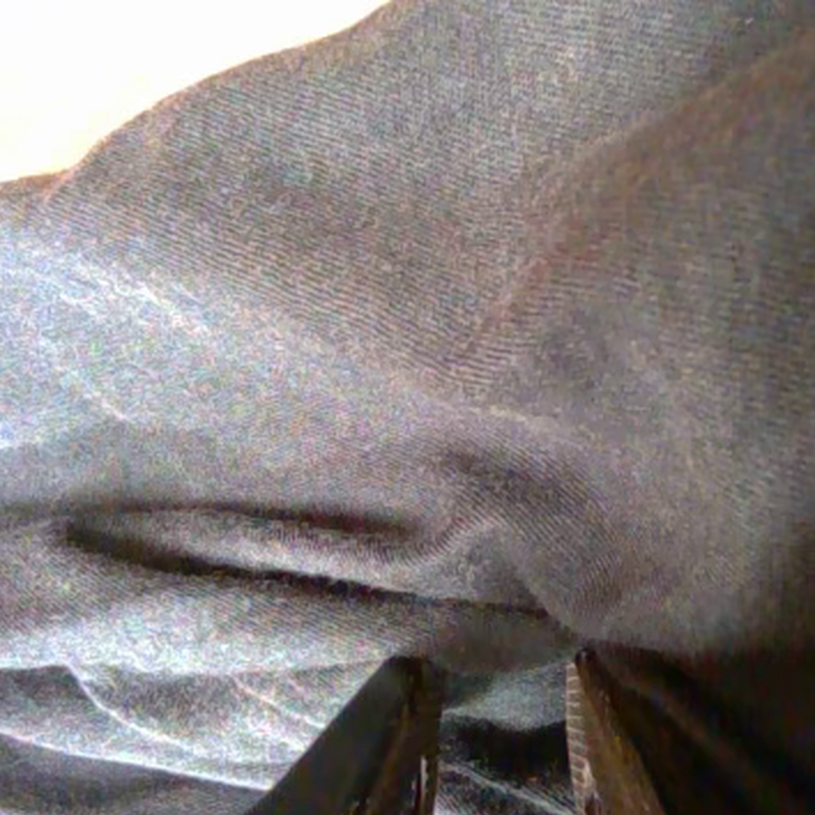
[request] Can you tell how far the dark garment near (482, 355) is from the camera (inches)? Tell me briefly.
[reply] It's 3.3 in away.
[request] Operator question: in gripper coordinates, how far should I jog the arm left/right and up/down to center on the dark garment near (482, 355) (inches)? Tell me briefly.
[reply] Move 0.1 in to the left and 1.7 in up.
